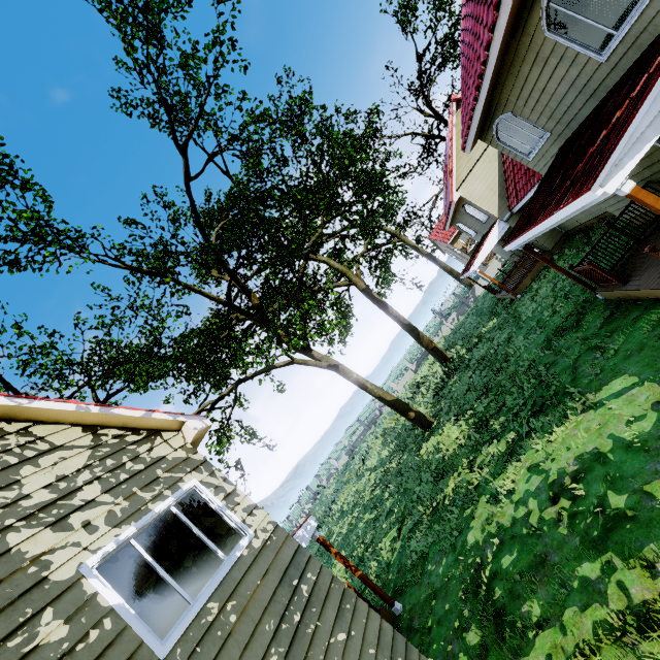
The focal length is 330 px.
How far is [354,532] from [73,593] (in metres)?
16.2

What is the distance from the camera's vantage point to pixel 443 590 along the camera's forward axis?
7418mm

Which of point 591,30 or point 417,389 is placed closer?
point 591,30

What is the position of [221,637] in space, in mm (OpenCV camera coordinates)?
(-1325, 3749, 4020)

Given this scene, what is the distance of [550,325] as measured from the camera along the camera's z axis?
39.7 ft

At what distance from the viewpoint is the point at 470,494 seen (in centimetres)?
901

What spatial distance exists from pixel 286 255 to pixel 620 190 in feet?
48.0

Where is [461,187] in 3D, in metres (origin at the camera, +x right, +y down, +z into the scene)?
(7.56, -8.21, 18.97)

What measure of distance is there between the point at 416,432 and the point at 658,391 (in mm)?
14569

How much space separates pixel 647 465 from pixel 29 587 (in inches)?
320

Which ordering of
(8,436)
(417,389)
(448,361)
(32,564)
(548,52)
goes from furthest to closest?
(417,389) → (448,361) → (548,52) → (8,436) → (32,564)

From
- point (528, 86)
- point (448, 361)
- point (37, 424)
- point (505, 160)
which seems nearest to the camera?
point (37, 424)

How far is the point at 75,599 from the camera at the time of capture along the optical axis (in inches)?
141

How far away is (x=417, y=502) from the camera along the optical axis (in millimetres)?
12203

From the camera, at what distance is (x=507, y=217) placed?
18.4m

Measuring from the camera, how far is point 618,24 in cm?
594

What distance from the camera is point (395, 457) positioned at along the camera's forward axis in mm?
19672

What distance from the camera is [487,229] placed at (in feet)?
71.4

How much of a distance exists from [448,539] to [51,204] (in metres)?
16.7

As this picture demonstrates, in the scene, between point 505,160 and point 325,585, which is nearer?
point 325,585

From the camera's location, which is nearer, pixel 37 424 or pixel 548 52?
pixel 37 424

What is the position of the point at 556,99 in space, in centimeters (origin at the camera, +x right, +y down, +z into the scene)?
(569, -579, 829)

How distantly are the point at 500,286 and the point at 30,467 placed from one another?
67.3 ft
